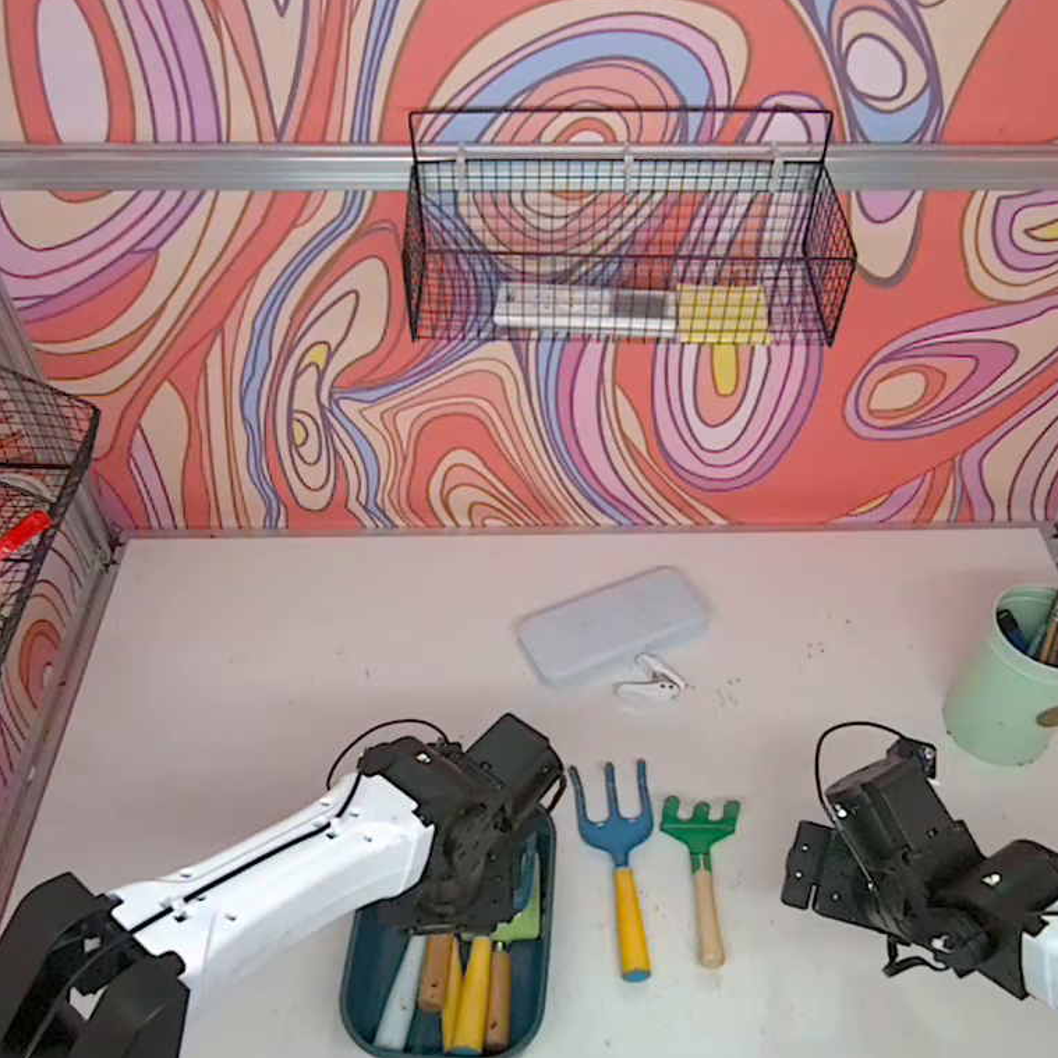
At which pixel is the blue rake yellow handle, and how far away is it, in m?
(625, 837), 0.972 m
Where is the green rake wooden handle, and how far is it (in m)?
(701, 832), 0.974 m
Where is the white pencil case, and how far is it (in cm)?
(600, 629), 112.1 cm
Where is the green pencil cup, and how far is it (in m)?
(1022, 676), 0.927 m
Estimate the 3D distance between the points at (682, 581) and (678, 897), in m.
0.38
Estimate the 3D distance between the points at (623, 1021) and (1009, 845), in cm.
38.0
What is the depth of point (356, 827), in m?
0.57
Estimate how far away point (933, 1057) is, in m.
0.86
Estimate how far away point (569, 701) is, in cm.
107.3
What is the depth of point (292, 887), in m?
0.52
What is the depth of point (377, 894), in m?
0.57
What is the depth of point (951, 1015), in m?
0.87
